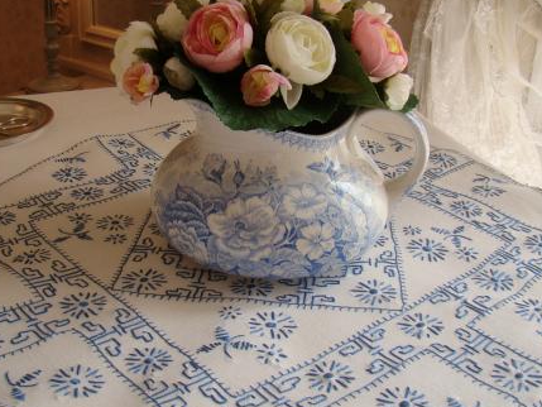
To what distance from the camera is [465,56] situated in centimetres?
168

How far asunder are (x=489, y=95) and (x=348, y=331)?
1118 mm

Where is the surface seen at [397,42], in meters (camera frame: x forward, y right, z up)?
(0.69, 0.12, 0.15)

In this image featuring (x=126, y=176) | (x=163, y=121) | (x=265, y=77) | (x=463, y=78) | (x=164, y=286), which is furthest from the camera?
(x=463, y=78)

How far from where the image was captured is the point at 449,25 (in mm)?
1678

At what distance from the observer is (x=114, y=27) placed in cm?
268

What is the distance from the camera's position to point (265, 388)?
1.98 ft

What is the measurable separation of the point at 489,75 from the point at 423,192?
766 millimetres

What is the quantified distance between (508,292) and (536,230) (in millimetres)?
161

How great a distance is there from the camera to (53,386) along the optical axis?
23.3 inches

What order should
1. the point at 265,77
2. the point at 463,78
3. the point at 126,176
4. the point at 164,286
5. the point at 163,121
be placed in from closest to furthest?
the point at 265,77
the point at 164,286
the point at 126,176
the point at 163,121
the point at 463,78

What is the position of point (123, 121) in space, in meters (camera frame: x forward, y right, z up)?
(1.19, -0.24, 0.13)

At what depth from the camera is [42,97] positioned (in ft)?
4.21

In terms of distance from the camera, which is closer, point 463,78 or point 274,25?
point 274,25

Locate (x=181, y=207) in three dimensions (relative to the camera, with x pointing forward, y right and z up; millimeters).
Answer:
(719, -88, -4)

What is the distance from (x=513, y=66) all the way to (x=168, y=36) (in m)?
1.10

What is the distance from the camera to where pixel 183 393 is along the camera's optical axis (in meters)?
0.59

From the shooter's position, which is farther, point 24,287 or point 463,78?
point 463,78

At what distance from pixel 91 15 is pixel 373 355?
2355 millimetres

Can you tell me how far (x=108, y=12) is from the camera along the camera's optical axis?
8.76ft

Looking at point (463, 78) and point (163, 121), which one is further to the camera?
point (463, 78)

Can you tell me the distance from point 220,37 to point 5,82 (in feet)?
9.78

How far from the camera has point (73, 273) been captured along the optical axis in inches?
29.8
